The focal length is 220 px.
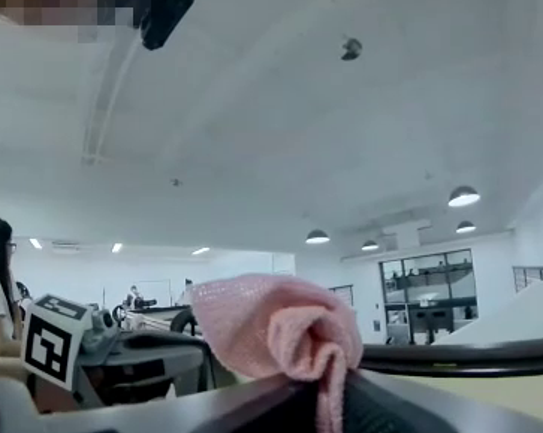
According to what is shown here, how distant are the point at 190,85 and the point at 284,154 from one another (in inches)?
68.76

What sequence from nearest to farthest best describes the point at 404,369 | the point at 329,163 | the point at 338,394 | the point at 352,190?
the point at 338,394, the point at 404,369, the point at 329,163, the point at 352,190

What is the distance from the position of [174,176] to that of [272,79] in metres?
2.61

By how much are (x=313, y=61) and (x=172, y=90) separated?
172.8 centimetres

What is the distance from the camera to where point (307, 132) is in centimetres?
332.4

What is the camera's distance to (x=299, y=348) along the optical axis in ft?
0.28

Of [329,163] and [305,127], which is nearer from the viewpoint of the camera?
[305,127]

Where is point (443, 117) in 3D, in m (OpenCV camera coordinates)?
(2.374, -1.582, 2.604)

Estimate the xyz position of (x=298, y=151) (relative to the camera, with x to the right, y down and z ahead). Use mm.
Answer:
(414, -1079, 3724)

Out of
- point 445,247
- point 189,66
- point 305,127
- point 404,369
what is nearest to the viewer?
point 404,369

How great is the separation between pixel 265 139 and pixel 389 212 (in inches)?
143.20

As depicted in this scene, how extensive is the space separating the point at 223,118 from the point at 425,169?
3.58 metres

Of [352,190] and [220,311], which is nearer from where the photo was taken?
[220,311]

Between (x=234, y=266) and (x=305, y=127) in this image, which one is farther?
(x=234, y=266)

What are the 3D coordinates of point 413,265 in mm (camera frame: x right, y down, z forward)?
(4236, 1389, 5756)

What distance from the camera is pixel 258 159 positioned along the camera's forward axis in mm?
3929

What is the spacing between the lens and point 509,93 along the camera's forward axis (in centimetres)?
187.4

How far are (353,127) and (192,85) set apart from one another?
87.75 inches

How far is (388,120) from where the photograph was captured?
2.90m

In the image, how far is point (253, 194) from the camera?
193.01 inches

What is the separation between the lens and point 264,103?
2941 mm

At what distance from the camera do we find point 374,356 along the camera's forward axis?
1.424 ft

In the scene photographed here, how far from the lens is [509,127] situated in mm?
2293
